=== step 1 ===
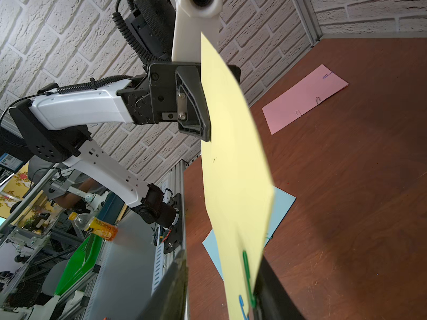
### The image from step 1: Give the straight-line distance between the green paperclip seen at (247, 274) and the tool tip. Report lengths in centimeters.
about 2.6 centimetres

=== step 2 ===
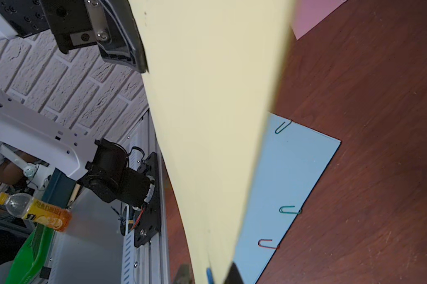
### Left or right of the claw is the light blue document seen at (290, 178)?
right

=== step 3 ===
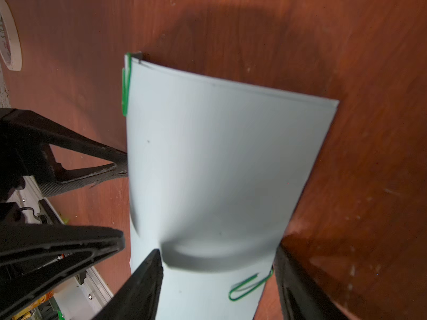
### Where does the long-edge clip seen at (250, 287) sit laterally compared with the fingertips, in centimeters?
right: 1.7 centimetres

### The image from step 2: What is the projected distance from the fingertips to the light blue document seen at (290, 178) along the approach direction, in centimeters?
about 21.2 centimetres

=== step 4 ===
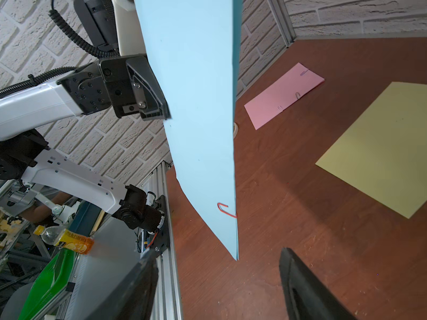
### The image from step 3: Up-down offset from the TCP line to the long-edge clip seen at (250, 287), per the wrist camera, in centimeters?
down: 2.4 centimetres

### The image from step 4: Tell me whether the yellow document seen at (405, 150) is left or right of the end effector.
right

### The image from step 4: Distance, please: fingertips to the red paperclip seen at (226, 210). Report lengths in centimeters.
about 5.1 centimetres

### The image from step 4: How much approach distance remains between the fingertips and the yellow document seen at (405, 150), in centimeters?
about 18.8 centimetres

